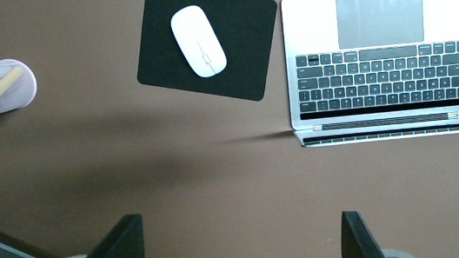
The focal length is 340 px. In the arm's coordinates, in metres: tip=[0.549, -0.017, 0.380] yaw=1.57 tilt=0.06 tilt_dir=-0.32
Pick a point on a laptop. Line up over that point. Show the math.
Laptop: pixel (381, 61)
Where the gripper would land: (263, 96)
Error right in the image ≈ 0.186 m
Error up in the image ≈ 0.053 m
Image right, in the arm's axes = (cos(yaw), sin(yaw)) = (cos(1.57), sin(1.57)) = (0.001, 1.000)
Image up, in the arm's axes = (-sin(yaw), cos(yaw)) = (-1.000, 0.001)
Move = error right · image right + error up · image up = 0.186 · (0.001, 1.000) + 0.053 · (-1.000, 0.001) = (-0.053, 0.186) m
Target = tip + move = (0.549, -0.017) + (-0.053, 0.186) = (0.496, 0.169) m
Distance to move = √((-0.053)² + 0.186²) = 0.193 m
Lined up to begin with (within 0.02 m)? 0.193 ≥ 0.02, so no
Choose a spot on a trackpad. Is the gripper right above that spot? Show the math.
Trackpad: pixel (373, 17)
Where the gripper would land: (263, 96)
Error right in the image ≈ 0.173 m
Error up in the image ≈ 0.120 m
Image right, in the arm's axes = (cos(yaw), sin(yaw)) = (cos(1.57), sin(1.57)) = (0.001, 1.000)
Image up, in the arm's axes = (-sin(yaw), cos(yaw)) = (-1.000, 0.001)
Move = error right · image right + error up · image up = 0.173 · (0.001, 1.000) + 0.120 · (-1.000, 0.001) = (-0.120, 0.173) m
Target = tip + move = (0.549, -0.017) + (-0.120, 0.173) = (0.429, 0.156) m
Distance to move = √((-0.120)² + 0.173²) = 0.211 m
Lined up (within 0.02 m)? 0.211 ≥ 0.02, so no
